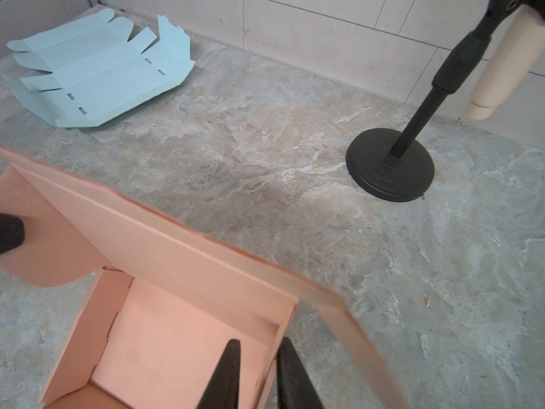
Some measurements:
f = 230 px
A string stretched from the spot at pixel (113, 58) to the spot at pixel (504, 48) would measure 22 inches.
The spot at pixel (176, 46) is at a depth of 17 inches.
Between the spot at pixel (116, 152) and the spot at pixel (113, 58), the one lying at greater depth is the spot at pixel (113, 58).
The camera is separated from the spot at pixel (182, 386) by 7 inches.
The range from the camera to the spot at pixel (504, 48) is 9 inches.
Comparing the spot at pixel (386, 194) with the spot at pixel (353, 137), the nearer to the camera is the spot at pixel (386, 194).
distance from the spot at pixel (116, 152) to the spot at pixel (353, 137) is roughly 14 inches
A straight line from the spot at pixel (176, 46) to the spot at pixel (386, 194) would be 17 inches long.
